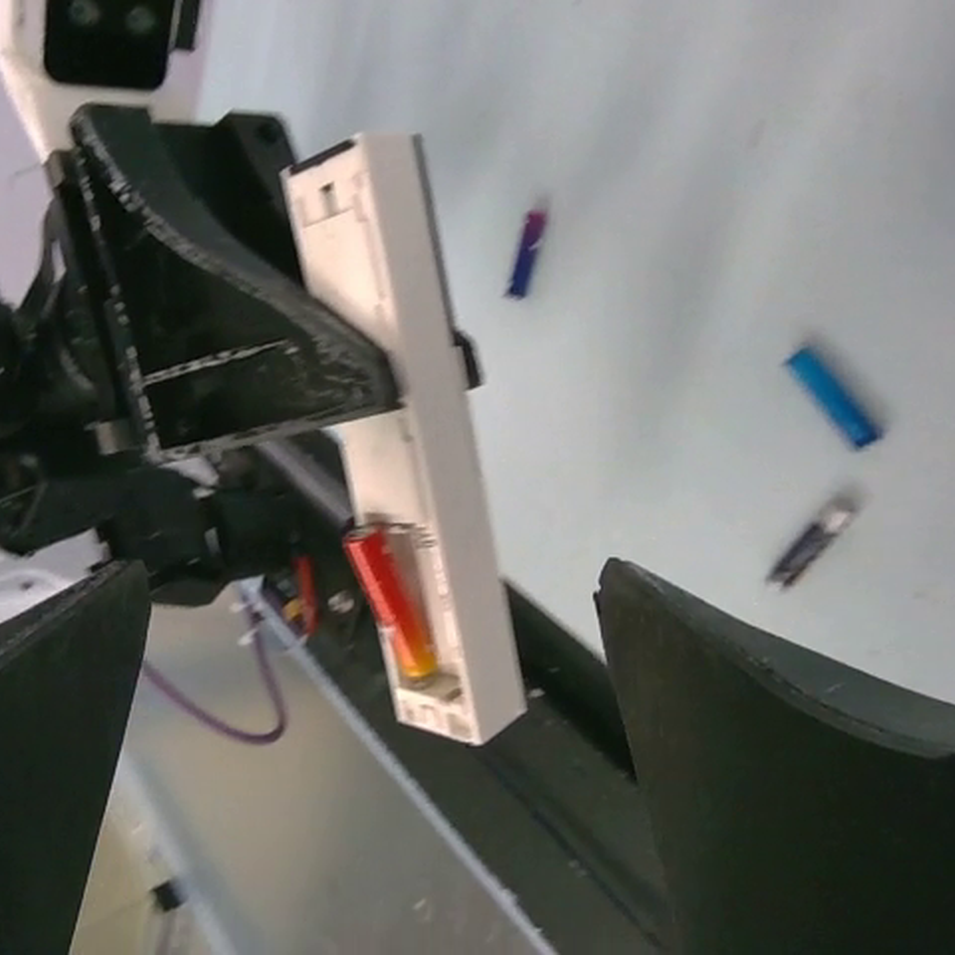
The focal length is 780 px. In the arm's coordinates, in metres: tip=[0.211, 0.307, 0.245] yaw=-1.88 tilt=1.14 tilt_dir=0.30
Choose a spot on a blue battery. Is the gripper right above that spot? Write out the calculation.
Blue battery: at (810, 369)
Spot straight below the gripper: (845, 507)
Offset right in the image ≈ -0.011 m
Offset up in the image ≈ 0.051 m
Image right, in the arm's axes = (cos(yaw), sin(yaw)) = (cos(-1.88), sin(-1.88)) = (-0.304, -0.953)
Image up, in the arm's axes = (-sin(yaw), cos(yaw)) = (0.953, -0.304)
Move = offset right × image right + offset up × image up = -0.011 × (-0.304, -0.953) + 0.051 × (0.953, -0.304) = (0.052, -0.005) m
Goal = tip + move = (0.211, 0.307) + (0.052, -0.005) = (0.263, 0.302) m
Distance to move = √(0.052² + (-0.005)²) = 0.052 m
Lined up (within 0.02 m)? 0.052 ≥ 0.02, so no
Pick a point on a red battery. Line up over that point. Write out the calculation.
Red battery: at (367, 546)
Spot straight below the gripper: (845, 507)
Offset right in the image ≈ -0.041 m
Offset up in the image ≈ -0.003 m
Image right, in the arm's axes = (cos(yaw), sin(yaw)) = (cos(-1.88), sin(-1.88)) = (-0.304, -0.953)
Image up, in the arm's axes = (-sin(yaw), cos(yaw)) = (0.953, -0.304)
Move = offset right × image right + offset up × image up = -0.041 × (-0.304, -0.953) + (-0.003) × (0.953, -0.304) = (0.010, 0.040) m
Goal = tip + move = (0.211, 0.307) + (0.010, 0.040) = (0.221, 0.347) m
Distance to move = √(0.010² + 0.040²) = 0.041 m
Lined up already (within 0.02 m)? 0.041 ≥ 0.02, so no
